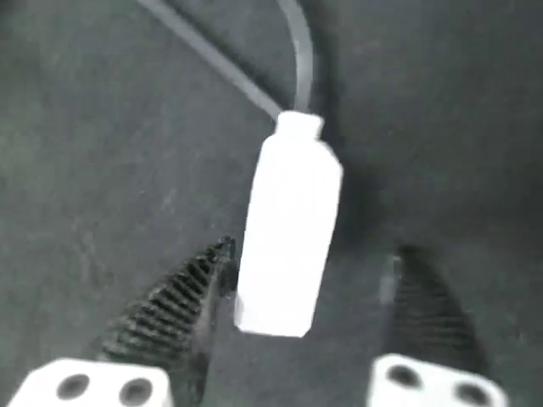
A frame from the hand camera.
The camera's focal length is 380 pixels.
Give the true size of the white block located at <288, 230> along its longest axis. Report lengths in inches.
The length of the white block located at <288, 230> is about 2.4 in.
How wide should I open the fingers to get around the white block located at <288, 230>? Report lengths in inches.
In reality, the white block located at <288, 230> is 0.9 in wide.
